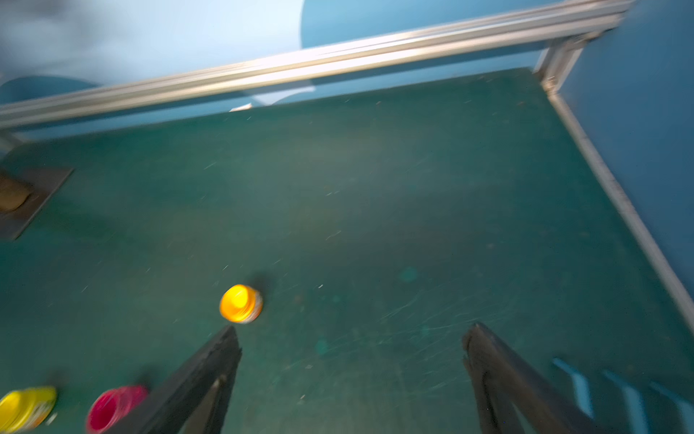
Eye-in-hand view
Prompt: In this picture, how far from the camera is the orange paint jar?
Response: The orange paint jar appears at a camera distance of 10.5 inches.

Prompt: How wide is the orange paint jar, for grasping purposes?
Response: The estimated width of the orange paint jar is 1.8 inches.

